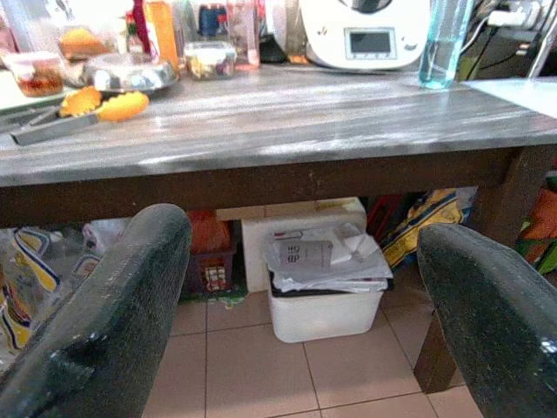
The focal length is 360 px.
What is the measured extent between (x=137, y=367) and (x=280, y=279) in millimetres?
827

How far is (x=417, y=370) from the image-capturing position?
921mm

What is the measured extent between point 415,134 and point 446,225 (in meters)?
0.402

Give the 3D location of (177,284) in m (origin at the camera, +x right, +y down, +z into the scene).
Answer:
(-0.026, 0.020, 0.092)

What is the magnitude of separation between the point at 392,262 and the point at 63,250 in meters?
0.948

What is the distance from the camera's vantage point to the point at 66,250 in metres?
0.947

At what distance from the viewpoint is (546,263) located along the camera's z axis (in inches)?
42.82

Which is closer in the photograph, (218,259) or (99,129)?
(99,129)

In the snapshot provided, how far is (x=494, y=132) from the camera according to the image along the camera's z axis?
46.7cm

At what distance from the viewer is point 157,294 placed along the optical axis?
76 mm

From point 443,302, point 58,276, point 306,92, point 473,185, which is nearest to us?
point 443,302

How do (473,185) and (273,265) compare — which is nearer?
(473,185)

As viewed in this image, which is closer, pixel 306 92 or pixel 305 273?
pixel 306 92

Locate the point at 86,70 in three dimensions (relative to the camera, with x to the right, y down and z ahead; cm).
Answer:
(-33.4, -23.8, 60.9)

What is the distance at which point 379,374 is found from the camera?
37.28 inches

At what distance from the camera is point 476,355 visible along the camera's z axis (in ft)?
0.242

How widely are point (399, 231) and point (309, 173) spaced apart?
68.8cm

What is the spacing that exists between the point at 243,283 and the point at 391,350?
0.501 metres

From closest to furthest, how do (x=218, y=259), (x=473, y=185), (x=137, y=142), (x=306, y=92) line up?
(x=137, y=142)
(x=473, y=185)
(x=306, y=92)
(x=218, y=259)

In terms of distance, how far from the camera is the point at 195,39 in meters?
0.941

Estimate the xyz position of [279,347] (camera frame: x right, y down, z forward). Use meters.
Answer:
(0.003, 0.407, 1.022)

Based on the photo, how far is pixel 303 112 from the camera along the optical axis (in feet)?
1.801

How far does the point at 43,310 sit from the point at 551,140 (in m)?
1.100
